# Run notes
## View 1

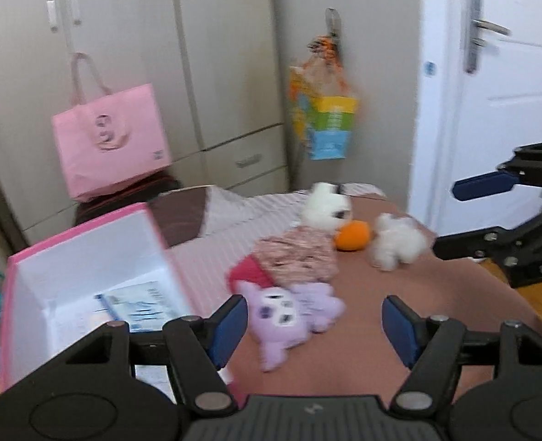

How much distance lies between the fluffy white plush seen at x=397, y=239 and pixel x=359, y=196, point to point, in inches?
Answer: 7.1 inches
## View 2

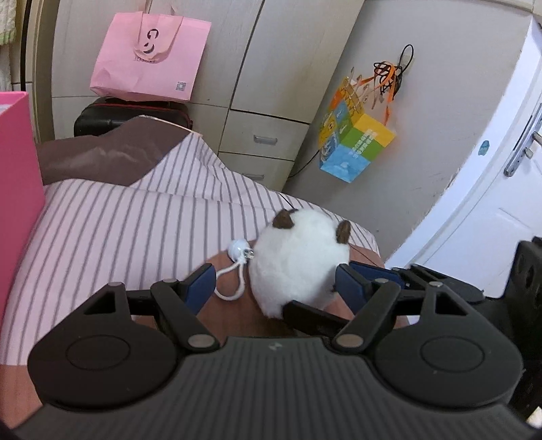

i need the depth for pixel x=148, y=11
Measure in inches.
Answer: 20.6 inches
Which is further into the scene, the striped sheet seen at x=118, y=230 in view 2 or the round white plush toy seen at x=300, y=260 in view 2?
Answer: the striped sheet
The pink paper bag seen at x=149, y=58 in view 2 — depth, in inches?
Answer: 21.6 inches
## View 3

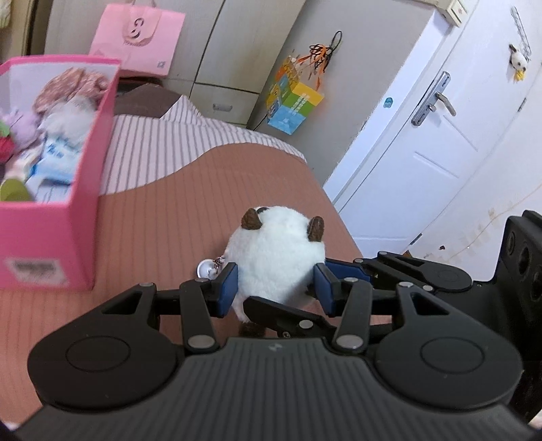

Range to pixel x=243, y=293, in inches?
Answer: 5.9 inches
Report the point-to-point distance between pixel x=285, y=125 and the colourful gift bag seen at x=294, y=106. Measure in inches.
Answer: 3.4 inches
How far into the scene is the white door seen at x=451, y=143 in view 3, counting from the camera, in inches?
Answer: 32.7 inches
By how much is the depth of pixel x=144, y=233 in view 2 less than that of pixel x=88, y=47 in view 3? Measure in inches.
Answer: 16.2 inches
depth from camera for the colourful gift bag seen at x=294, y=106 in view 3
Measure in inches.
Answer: 31.3 inches
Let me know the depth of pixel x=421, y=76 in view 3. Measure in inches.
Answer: 22.7 inches
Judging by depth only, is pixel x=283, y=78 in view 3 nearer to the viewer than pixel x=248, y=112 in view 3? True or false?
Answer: true
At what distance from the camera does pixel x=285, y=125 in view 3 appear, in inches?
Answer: 33.8 inches
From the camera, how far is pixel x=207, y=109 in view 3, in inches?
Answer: 44.3 inches
